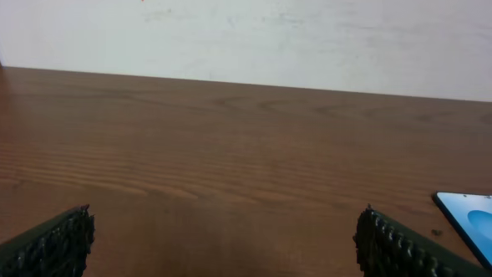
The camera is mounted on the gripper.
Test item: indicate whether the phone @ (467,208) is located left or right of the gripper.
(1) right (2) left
1
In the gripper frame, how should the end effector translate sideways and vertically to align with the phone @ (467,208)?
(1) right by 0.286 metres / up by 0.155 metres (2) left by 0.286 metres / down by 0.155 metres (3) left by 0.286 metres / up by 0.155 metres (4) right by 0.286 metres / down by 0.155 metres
4
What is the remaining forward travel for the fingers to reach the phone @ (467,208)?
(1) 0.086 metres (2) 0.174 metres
2
